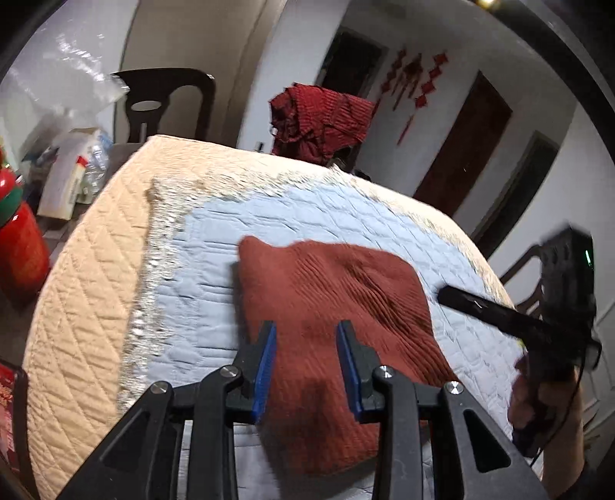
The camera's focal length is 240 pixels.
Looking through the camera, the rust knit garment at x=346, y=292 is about 7.7 inches away.
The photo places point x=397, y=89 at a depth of 87.5 inches.
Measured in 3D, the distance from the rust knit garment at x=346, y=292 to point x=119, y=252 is 9.2 inches.
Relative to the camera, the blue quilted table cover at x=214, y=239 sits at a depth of 9.7 inches.
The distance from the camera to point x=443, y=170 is 85.8 inches.
